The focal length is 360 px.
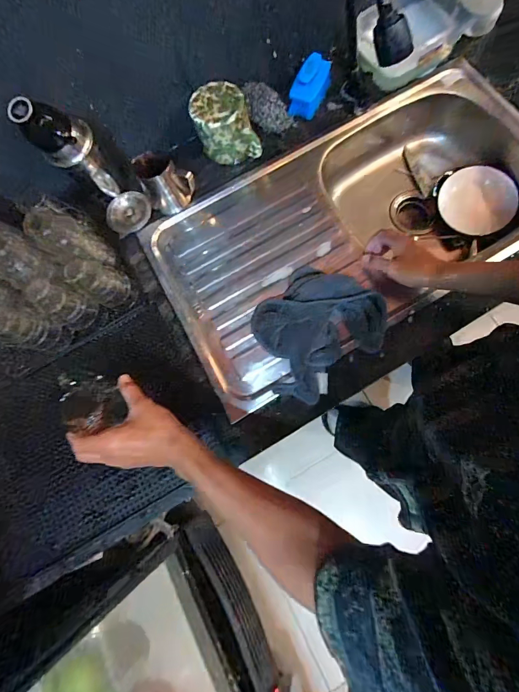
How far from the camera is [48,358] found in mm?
619

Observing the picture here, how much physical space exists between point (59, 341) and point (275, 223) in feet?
1.373

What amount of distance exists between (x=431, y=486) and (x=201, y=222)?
57.0cm

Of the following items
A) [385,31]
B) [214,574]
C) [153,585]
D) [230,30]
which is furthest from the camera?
[153,585]

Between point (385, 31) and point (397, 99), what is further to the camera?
point (397, 99)

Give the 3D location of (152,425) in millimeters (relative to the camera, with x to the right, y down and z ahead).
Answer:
(-132, 95, 481)

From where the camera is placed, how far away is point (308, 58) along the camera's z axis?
0.644 meters

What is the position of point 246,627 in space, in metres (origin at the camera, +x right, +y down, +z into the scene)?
(-0.032, 0.822, 1.176)

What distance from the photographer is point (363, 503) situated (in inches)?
30.22

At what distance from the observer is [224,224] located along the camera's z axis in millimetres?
669

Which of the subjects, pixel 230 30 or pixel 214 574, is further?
pixel 214 574

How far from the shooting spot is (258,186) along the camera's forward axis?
0.669m

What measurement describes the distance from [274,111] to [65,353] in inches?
23.19

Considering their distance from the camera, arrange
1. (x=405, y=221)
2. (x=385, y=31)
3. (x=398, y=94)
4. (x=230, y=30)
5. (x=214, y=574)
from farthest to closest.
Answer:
1. (x=214, y=574)
2. (x=405, y=221)
3. (x=398, y=94)
4. (x=230, y=30)
5. (x=385, y=31)

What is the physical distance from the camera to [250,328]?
62.8 cm

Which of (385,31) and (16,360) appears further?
(16,360)

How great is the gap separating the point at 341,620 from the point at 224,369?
0.380 metres

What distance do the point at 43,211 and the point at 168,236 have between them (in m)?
0.202

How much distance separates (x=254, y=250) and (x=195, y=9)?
1.278 ft

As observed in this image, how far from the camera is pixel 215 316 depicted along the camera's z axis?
63.1 cm

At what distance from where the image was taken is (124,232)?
68.8 centimetres

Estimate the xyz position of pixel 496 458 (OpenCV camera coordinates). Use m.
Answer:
(0.346, 0.161, 0.518)

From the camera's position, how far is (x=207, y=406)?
0.605 metres
